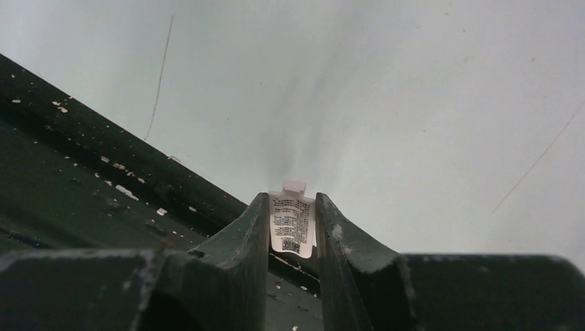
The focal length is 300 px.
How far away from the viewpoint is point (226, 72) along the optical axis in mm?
181

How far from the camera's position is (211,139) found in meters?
0.19

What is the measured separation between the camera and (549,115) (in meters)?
0.21

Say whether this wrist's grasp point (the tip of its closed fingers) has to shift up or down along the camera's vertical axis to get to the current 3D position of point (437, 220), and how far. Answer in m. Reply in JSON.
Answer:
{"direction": "down", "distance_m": 0.022}

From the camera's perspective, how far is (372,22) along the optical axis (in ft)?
0.61

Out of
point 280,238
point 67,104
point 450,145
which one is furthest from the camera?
point 450,145

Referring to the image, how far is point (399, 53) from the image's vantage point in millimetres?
190

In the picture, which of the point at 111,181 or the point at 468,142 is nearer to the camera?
the point at 111,181

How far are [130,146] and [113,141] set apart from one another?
0.035 ft

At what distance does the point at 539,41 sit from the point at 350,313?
23.7 cm

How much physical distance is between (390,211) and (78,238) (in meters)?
0.21

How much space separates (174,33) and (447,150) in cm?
19.3

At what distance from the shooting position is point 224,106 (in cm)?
18.5

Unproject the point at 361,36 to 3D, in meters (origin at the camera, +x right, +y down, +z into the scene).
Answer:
(0.042, -0.082, 0.185)

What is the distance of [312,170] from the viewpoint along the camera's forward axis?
7.86 inches

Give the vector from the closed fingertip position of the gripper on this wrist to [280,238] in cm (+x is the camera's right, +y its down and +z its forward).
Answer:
(-0.7, 2.0, 0.4)

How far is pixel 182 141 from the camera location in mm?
186

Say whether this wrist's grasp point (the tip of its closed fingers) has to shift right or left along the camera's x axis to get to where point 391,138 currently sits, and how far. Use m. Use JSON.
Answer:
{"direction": "right", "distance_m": 0.066}

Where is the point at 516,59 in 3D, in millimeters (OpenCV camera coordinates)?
(151, -73, 200)

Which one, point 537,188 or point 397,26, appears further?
point 537,188

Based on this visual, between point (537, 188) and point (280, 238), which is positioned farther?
point (537, 188)

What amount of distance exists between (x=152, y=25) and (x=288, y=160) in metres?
0.11

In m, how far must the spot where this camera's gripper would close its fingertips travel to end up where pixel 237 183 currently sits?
0.06

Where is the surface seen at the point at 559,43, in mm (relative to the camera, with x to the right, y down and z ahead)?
(181, -84, 201)

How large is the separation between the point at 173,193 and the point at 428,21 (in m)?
0.20

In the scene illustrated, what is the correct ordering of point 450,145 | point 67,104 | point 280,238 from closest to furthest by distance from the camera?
1. point 280,238
2. point 67,104
3. point 450,145

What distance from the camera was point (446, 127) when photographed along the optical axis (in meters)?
0.20
